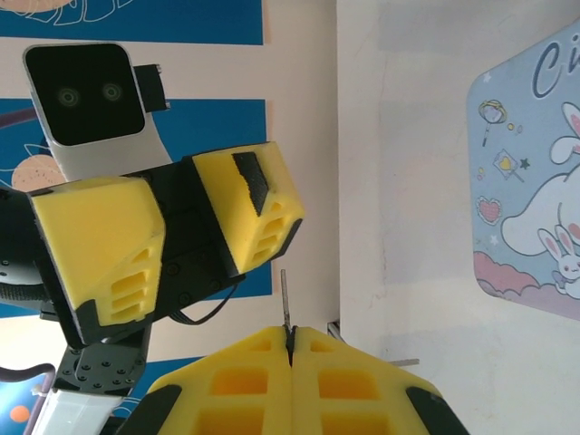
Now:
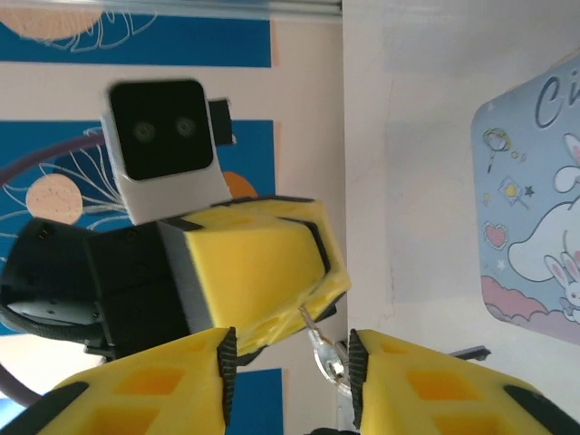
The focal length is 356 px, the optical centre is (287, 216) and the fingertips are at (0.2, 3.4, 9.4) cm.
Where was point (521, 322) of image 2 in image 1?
[513, 296]
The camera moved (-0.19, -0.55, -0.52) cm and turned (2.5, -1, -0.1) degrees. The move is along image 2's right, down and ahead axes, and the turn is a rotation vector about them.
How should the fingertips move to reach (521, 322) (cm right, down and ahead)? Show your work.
Match in image 1: (513, 296)
Lens distortion: small
Corrected for the turn = (513, 296) rotated by (-2.5, 1, 0.1) degrees = (524, 314)
Shift in y = 314 - 322 = -8 px, too small to triangulate
Estimated depth ≈ 18.9 cm
Right of the camera ≈ 12.6 cm
Down from the camera ≈ 5.7 cm
From the fingertips = (right, down, depth) - fingertips = (12.6, 5.7, 18.9) - (0.2, 3.4, 9.4) = (12.4, 2.3, 9.5) cm
Between the fingers? no
